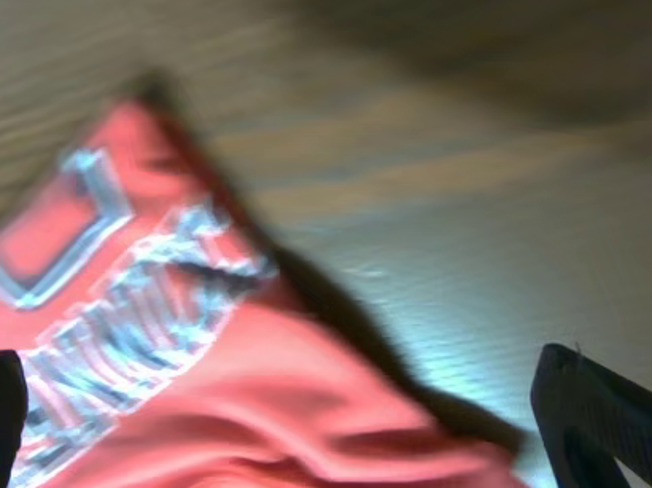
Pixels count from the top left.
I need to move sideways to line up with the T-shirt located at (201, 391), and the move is 2.9 centimetres to the left.
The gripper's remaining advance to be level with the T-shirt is 7.9 centimetres.
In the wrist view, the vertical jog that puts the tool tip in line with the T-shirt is 7.9 centimetres down.
